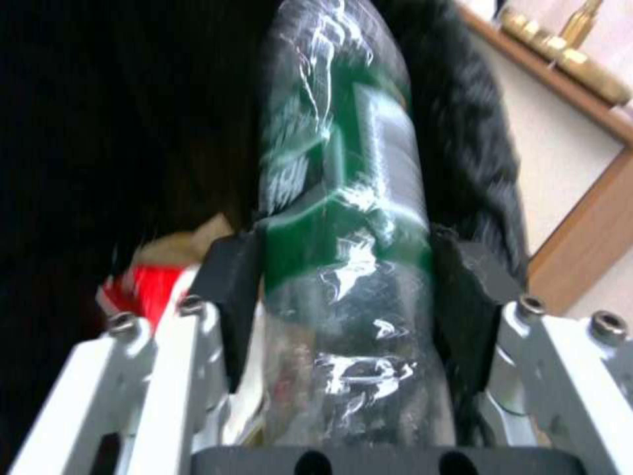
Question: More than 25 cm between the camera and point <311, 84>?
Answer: nope

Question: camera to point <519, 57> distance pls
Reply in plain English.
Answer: 48.7 cm.

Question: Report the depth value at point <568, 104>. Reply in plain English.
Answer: It's 43.9 cm away.

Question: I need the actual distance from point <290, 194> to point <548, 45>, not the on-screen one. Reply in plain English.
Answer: 56.7 cm or so.

